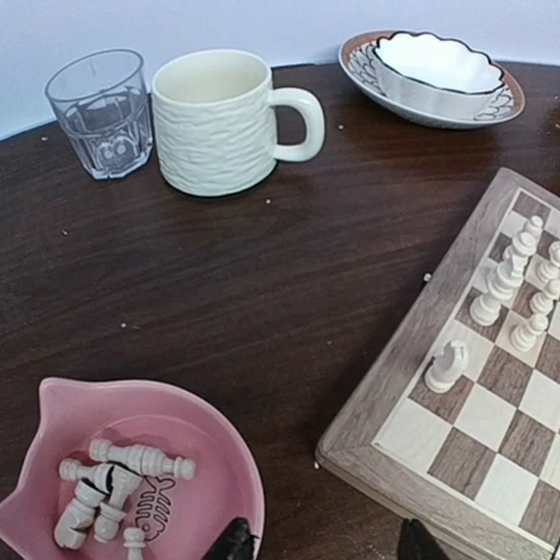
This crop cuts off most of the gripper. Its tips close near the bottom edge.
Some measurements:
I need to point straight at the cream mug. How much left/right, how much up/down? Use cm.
7.1 left; 9.9 up
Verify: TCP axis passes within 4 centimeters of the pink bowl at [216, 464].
No
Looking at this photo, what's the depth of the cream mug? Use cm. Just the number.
26.5
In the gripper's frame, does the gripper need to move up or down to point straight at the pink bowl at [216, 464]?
down
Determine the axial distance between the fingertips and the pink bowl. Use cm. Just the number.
9.5
